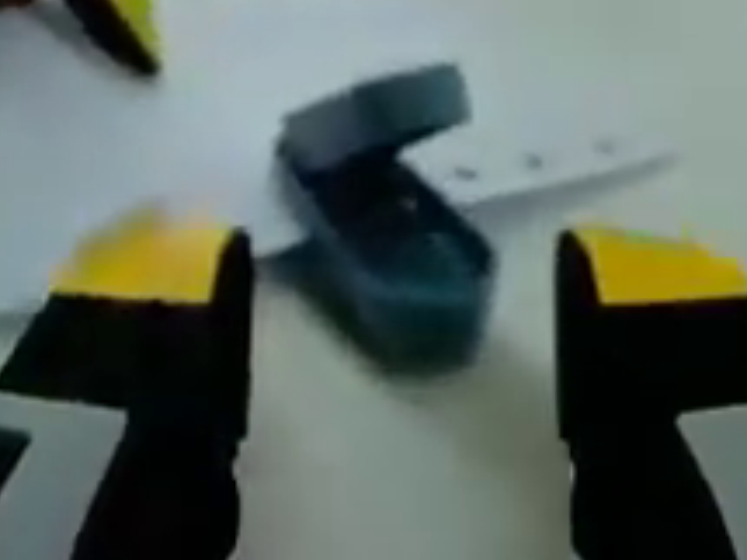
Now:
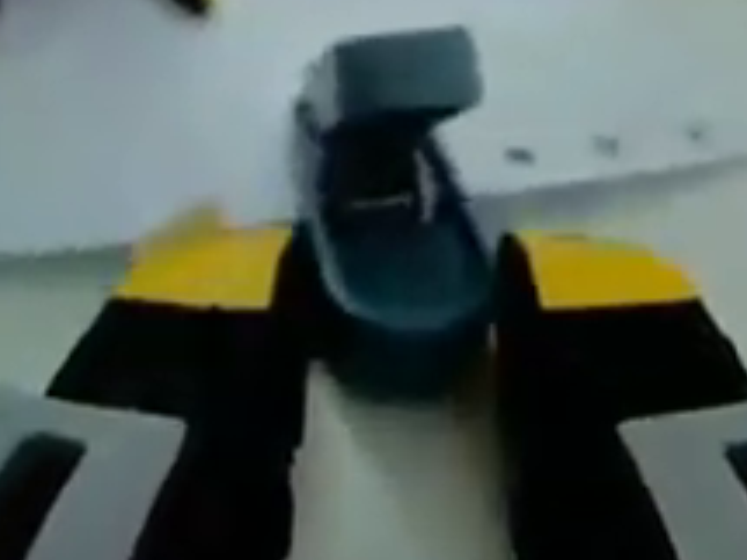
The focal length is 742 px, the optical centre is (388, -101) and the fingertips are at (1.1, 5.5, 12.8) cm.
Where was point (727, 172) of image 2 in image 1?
[633, 177]
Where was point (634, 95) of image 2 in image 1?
[550, 117]
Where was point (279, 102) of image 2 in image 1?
[249, 153]
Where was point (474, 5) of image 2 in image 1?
[393, 53]
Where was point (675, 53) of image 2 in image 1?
[578, 81]
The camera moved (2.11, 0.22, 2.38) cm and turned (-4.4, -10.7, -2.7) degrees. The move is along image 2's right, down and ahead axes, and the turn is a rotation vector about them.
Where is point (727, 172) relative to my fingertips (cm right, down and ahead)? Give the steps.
In image 1: (633, 177)
Lens distortion: too large to triangulate
Depth by eye ≈ 15.5 cm
Right of the camera ≈ 8.1 cm
Down from the camera ≈ 6.5 cm
Offset = (right, down, depth) - fingertips = (8.1, 6.5, 15.5) - (1.1, 5.5, 12.8) = (7.0, 1.0, 2.7) cm
Would closing now pinch that exact spot? no
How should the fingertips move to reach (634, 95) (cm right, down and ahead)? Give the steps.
In image 1: (550, 117)
Lens distortion: too large to triangulate
Depth by eye ≈ 19.0 cm
Right of the camera ≈ 6.7 cm
Down from the camera ≈ 5.4 cm
Offset = (right, down, depth) - fingertips = (6.7, 5.4, 19.0) - (1.1, 5.5, 12.8) = (5.6, -0.1, 6.2) cm
Would closing now pinch that exact spot? no
